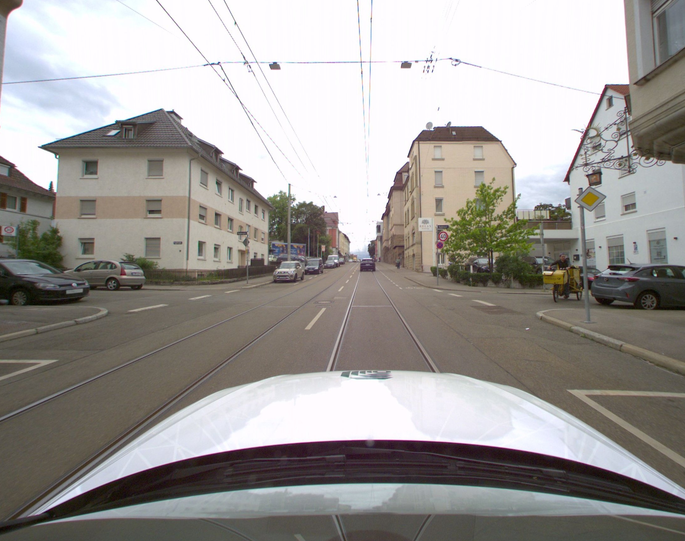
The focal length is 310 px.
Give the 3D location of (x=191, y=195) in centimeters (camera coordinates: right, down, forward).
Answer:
(-1122, -557, 2349)

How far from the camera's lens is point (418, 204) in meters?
34.2

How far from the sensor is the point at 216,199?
27.3 metres

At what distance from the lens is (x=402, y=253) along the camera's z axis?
1866 inches

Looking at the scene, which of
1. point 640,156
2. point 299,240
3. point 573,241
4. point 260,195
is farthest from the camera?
point 299,240

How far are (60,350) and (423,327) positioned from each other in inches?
262

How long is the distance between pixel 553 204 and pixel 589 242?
101ft

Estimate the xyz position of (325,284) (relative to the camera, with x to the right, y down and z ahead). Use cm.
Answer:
(-104, 87, 1997)

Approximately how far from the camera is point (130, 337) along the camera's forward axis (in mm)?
6283

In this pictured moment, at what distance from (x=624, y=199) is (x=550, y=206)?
112 feet

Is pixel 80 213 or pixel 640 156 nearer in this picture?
pixel 640 156

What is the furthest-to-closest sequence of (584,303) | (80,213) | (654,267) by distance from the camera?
(80,213) → (584,303) → (654,267)

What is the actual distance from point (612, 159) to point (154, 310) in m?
12.9

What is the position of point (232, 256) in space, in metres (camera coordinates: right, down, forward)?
(-10.68, -1.47, 30.71)

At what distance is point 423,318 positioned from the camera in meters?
7.67

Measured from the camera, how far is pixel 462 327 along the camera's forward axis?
656 cm

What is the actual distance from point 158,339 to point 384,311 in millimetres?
5538

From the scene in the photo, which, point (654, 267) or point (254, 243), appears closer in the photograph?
point (654, 267)

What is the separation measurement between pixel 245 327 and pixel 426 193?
31.3 metres

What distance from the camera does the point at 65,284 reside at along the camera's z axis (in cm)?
1059

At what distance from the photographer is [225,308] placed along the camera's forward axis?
1000 centimetres

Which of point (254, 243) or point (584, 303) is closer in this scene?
point (584, 303)

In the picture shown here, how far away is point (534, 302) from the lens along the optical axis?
10.3 meters
